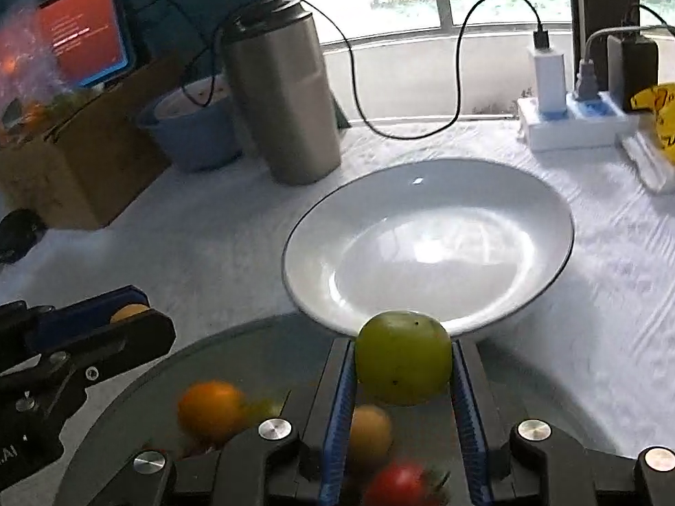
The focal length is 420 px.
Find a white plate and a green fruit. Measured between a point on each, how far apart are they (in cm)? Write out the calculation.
White plate: pixel (454, 240), depth ≈ 27.9 cm
Green fruit: pixel (401, 352), depth ≈ 11.1 cm
Difference across the image ≈ 4.6 cm
Depth difference = 27.9 - 11.1 = 16.8 cm
Straight-line distance = √(difference across the image² + depth difference²) = √(4.6² + 16.8²) = 17.4 cm
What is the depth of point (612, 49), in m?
0.324
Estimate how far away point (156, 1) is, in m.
0.457
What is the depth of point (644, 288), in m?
0.219
